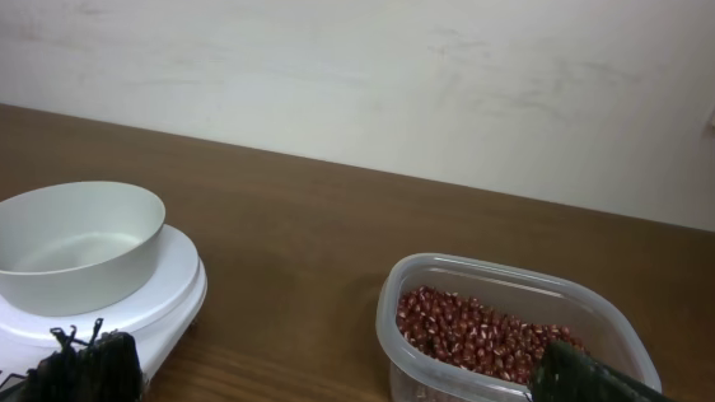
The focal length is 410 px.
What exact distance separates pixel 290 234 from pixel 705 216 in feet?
1.87

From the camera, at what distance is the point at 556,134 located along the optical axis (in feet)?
1.88

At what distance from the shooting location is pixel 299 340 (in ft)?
1.05

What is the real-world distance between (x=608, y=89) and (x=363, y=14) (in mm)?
330

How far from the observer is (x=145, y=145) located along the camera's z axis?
24.44 inches

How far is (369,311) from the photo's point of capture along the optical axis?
361 millimetres

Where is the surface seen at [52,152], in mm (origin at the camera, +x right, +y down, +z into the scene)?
(-428, -69, 560)

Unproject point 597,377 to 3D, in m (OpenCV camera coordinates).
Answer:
(0.043, 0.032, 0.075)

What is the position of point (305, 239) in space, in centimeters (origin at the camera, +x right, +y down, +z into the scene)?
(-5.6, 4.2, 44.7)

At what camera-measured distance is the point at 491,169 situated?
608 mm

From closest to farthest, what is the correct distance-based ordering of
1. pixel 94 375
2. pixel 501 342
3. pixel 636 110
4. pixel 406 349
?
pixel 94 375
pixel 406 349
pixel 501 342
pixel 636 110

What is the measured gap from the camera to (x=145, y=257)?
28.1 centimetres

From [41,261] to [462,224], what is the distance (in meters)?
0.43

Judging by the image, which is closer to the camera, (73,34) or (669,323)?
(669,323)

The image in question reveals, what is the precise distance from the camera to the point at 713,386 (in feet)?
1.09

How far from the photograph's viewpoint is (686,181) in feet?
1.86

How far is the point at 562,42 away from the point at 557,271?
28.6 centimetres

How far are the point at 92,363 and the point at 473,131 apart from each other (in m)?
0.57

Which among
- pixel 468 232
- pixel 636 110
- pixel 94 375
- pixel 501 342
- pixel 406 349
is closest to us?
pixel 94 375

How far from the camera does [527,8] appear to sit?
1.685 feet

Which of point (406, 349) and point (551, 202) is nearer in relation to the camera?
point (406, 349)

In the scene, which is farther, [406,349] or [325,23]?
[325,23]

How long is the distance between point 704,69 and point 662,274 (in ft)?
0.84
